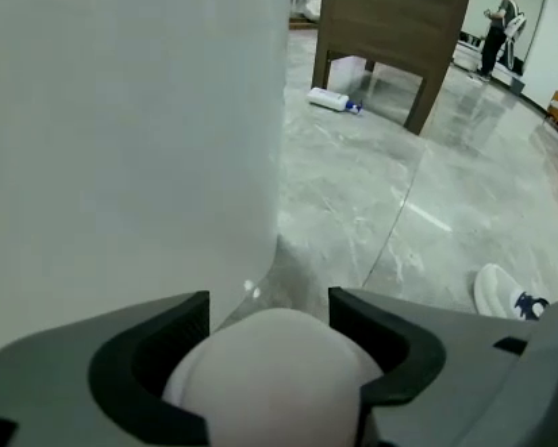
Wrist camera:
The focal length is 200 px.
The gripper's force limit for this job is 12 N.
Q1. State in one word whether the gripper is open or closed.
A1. Open

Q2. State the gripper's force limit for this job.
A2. 12 N

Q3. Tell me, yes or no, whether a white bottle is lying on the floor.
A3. Yes, a white bottle is there.

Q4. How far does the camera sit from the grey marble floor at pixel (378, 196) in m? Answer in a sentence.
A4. It's roughly 0.438 m from the lens.

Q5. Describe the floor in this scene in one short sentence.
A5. The floor is shiny grey tile with a marble-like pattern.

